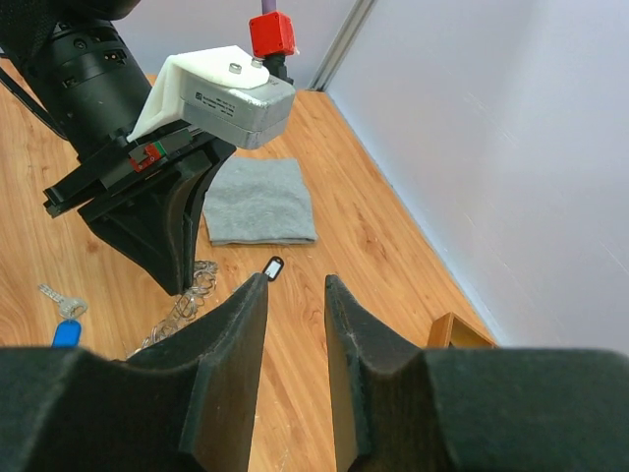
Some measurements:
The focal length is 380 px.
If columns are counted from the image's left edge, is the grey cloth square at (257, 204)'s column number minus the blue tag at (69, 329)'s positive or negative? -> Positive.
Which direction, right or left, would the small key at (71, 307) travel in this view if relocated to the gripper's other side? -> Right.
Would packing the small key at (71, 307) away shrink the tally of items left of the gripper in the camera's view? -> Yes.
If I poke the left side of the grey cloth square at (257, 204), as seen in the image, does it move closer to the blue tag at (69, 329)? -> No.
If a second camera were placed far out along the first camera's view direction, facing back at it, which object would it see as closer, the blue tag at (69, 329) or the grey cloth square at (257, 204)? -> The grey cloth square.
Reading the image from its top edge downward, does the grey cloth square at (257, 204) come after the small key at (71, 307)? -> No.
